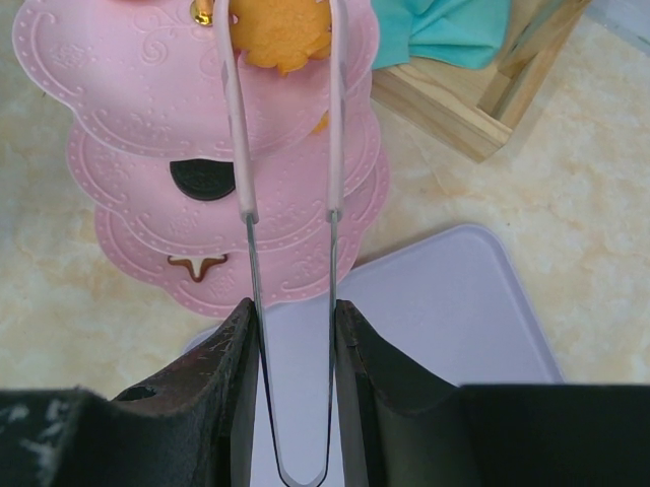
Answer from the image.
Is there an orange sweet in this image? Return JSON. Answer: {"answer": true}
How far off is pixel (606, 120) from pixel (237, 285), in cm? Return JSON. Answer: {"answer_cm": 40.1}
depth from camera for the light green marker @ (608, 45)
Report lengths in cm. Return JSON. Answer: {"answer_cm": null}
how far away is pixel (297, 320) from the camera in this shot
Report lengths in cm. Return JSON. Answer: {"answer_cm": 38.1}
